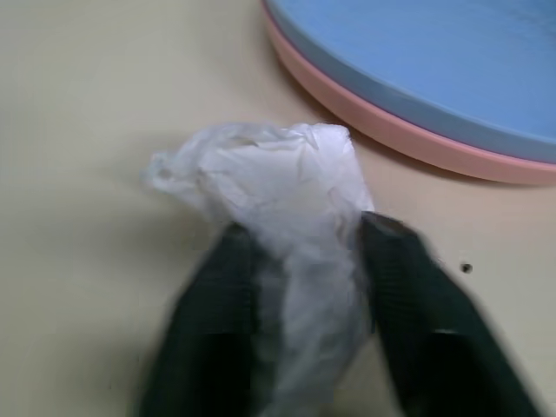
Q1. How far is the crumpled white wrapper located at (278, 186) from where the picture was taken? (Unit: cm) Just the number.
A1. 9.0

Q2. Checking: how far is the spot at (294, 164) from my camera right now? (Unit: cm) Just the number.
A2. 9.3

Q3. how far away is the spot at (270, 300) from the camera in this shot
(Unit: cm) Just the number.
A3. 7.5

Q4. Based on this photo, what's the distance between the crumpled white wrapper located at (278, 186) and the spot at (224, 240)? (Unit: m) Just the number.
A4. 0.023

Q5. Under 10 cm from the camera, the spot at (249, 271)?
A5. Yes

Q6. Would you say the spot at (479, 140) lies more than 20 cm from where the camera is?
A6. No

